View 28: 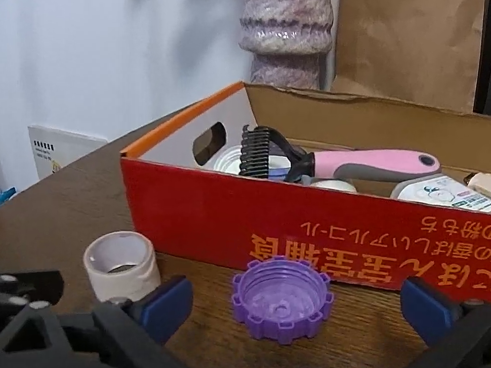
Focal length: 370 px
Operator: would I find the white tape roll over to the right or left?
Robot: Left
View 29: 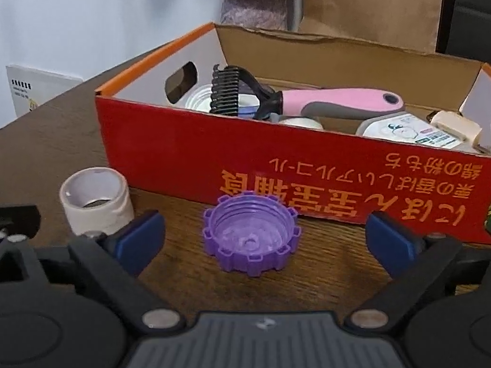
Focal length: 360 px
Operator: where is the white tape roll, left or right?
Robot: Left
